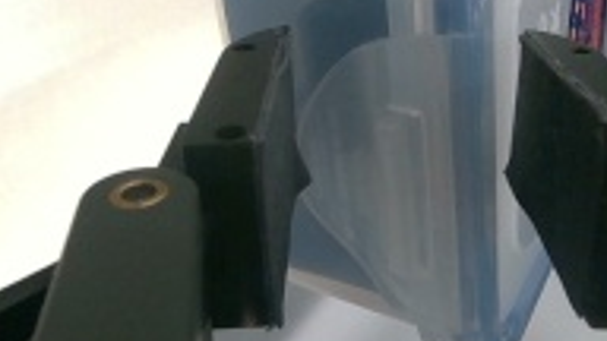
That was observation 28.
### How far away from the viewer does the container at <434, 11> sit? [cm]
Seen from the camera, the container at <434, 11> lies at a depth of 11.6 cm.

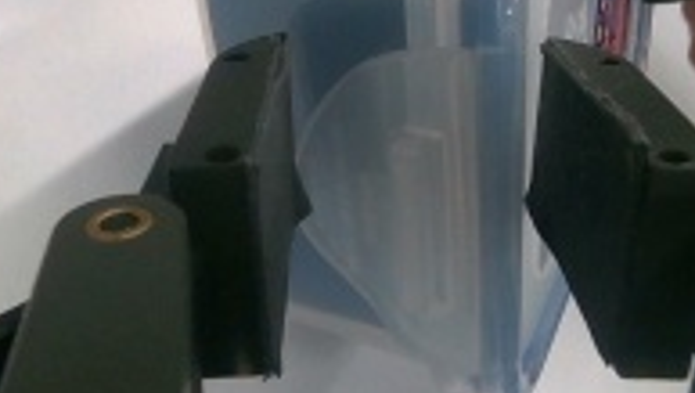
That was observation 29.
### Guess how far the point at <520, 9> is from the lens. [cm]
The camera sees the point at <520, 9> at a depth of 10.3 cm.

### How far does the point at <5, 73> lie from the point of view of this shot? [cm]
The point at <5, 73> lies at roughly 13.9 cm from the camera.

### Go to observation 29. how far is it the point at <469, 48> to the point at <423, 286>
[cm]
Measured in 3D, the distance from the point at <469, 48> to the point at <423, 286> is 4.6 cm.

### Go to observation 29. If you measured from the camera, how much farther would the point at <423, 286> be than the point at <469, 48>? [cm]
From the camera, the point at <423, 286> is more distant than the point at <469, 48> by 3.0 cm.

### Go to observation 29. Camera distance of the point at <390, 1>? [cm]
The point at <390, 1> lies at roughly 10.8 cm from the camera.

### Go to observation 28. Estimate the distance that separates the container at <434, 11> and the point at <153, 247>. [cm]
The direct distance between the container at <434, 11> and the point at <153, 247> works out to 6.9 cm.

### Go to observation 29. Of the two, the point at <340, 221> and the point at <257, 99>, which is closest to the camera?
The nearer to the camera, of the point at <340, 221> and the point at <257, 99>, is the point at <257, 99>.

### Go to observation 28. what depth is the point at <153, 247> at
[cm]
Looking through the camera, the point at <153, 247> is about 6.9 cm away.

